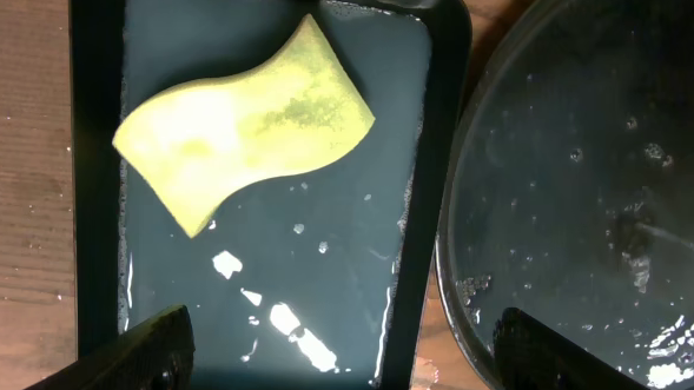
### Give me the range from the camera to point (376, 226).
Around 245 millimeters.

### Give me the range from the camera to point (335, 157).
Around 208 millimeters.

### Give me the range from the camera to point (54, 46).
Around 203 millimeters.

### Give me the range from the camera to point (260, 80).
Around 188 millimeters.

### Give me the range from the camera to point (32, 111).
Around 209 millimeters.

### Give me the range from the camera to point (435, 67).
Around 222 millimeters.

